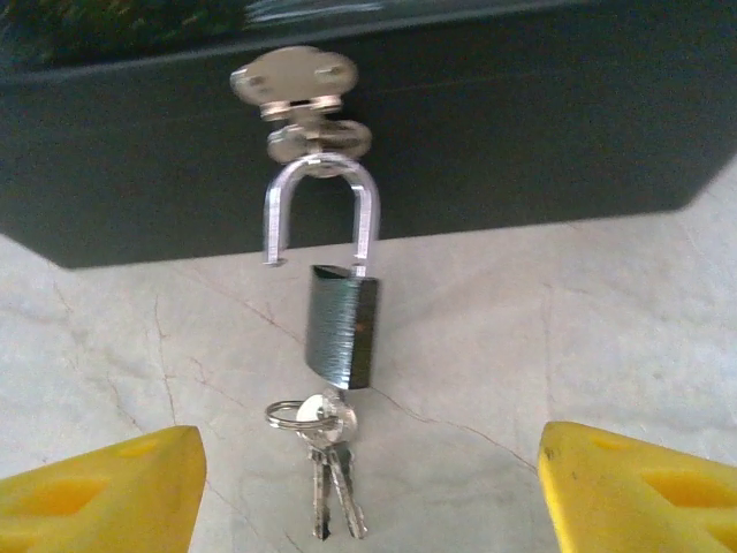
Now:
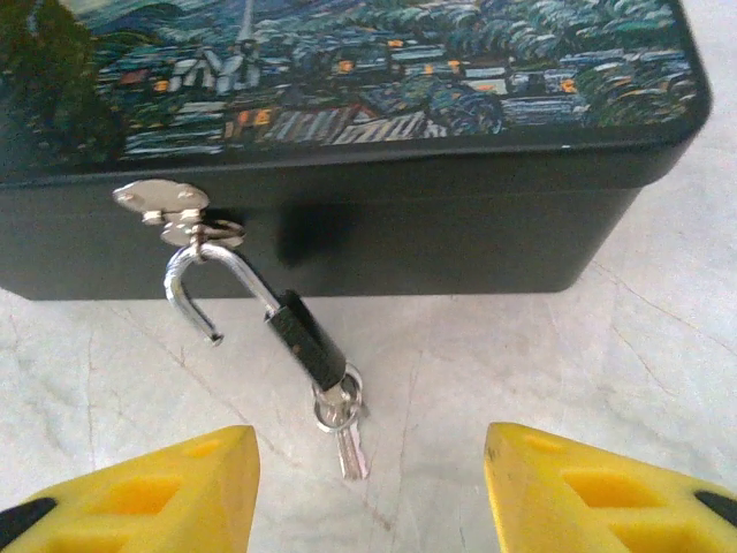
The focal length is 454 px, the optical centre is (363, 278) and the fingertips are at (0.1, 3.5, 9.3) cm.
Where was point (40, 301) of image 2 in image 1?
[85, 267]
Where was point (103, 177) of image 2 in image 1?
[222, 54]
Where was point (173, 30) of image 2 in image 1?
out of view
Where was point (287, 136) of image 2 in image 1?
out of view
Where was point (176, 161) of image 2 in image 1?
[319, 25]
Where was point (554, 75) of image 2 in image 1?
out of view
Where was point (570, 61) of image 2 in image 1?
out of view
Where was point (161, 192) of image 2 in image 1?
[296, 69]
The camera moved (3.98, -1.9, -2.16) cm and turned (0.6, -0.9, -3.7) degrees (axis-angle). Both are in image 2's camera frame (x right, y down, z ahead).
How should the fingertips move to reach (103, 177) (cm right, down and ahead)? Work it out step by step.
Match in image 1: (222, 54)
Lens distortion: small
Corrected for the turn = (222, 54) rotated by (-0.6, 0.9, 3.7) degrees = (245, 53)
Parallax in x = 245 - 103 = 142 px
Pixels from centre = 245 - 363 = -118 px
Depth = (focal length * move right - pixels from centre * move ahead) / parallax = (454 * 3.98 - (-118) * (-2.16)) / 142 = (1806.92 - 254.88) / 142 = 1552.04 / 142 = 10.9 cm
Right of the camera = (x - centre x) * depth / focal length = (103 - 363) * 10.9 / 454 = -6.2 cm
Down from the camera = (y - centre y) * depth / focal length = (177 - 278) * 10.9 / 454 = -2.4 cm
From the fingertips = (right, down, depth) - fingertips = (-6.2, -2.4, 10.9) - (0.1, 3.5, 9.3) = (-6.3, -5.9, 1.6) cm
Would the fingertips close on that exact spot? no
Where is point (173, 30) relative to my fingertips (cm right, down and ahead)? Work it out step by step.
Match in image 1: out of view, so can't triangulate
Depth by eye ~ 12.3 cm
Right of the camera = (x - centre x) * depth / focal length = (173 - 363) * 12.3 / 454 = -5.1 cm
Down from the camera = (y - centre y) * depth / focal length = (30 - 278) * 12.3 / 454 = -6.7 cm
From the fingertips = (right, down, depth) - fingertips = (-5.1, -6.7, 12.3) - (0.1, 3.5, 9.3) = (-5.2, -10.2, 3.0) cm
Would the fingertips close on that exact spot? no
